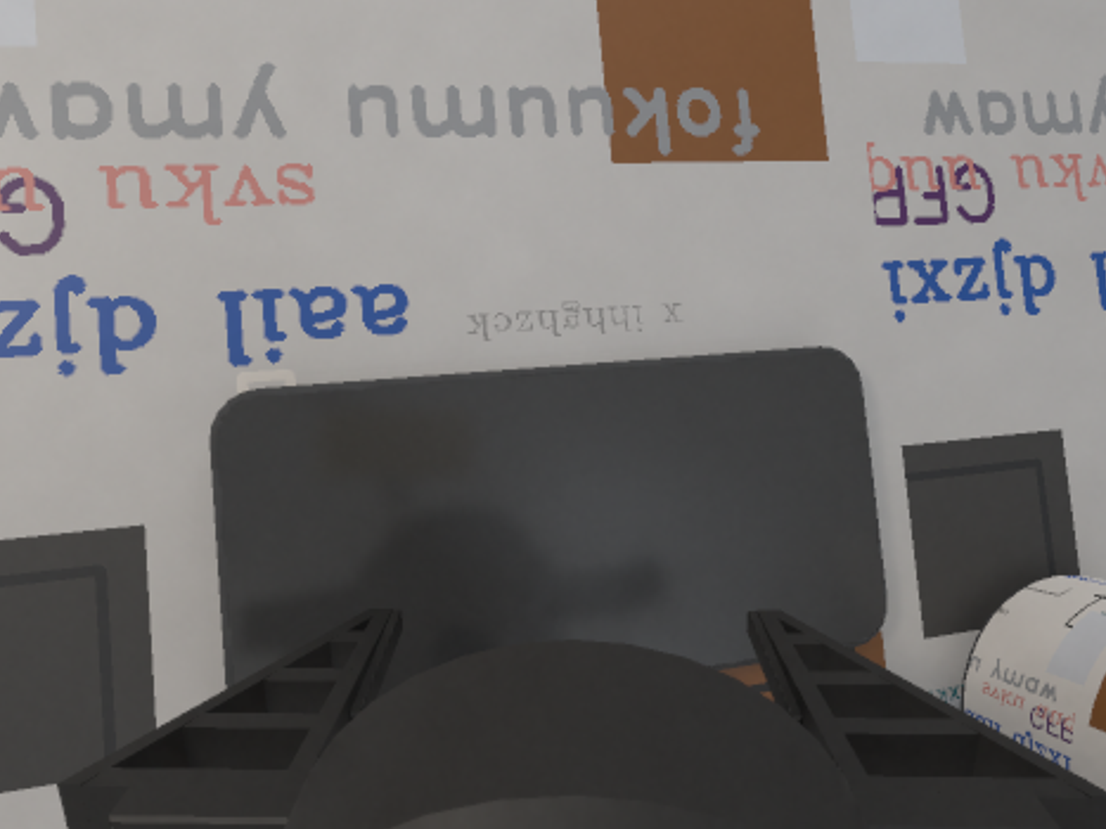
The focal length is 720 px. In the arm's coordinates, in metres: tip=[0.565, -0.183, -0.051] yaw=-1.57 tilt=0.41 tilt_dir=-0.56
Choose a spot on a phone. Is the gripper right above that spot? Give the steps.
Phone: pixel (550, 508)
Spot straight below the gripper: (549, 594)
Offset right in the image ≈ 0.000 m
Offset up in the image ≈ 0.019 m
Image right, in the arm's axes = (cos(yaw), sin(yaw)) = (cos(-1.57), sin(-1.57)) = (0.001, -1.000)
Image up, in the arm's axes = (-sin(yaw), cos(yaw)) = (1.000, 0.001)
Move = offset right × image right + offset up × image up = 0.000 × (0.001, -1.000) + 0.019 × (1.000, 0.001) = (0.019, 0.000) m
New position = tip + move = (0.565, -0.183) + (0.019, 0.000) = (0.584, -0.183) m
Distance to move = √(0.019² + 0.000²) = 0.019 m
Lined up (within 0.02 m)? 0.019 < 0.02, so yes
